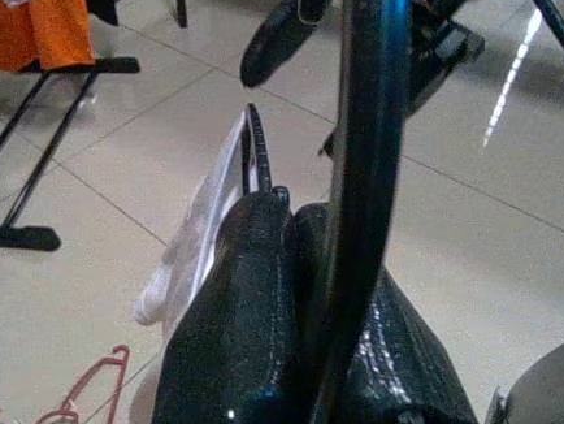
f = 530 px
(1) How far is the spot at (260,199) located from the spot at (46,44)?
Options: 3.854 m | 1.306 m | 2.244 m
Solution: 1.306 m
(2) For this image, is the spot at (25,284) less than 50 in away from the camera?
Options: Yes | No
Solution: Yes
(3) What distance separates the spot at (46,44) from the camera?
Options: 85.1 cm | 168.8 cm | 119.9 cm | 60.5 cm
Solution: 119.9 cm
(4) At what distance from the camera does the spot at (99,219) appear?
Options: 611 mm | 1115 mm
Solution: 1115 mm
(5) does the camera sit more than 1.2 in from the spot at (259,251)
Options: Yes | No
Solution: Yes
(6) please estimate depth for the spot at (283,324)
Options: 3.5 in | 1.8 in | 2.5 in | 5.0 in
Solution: 2.5 in
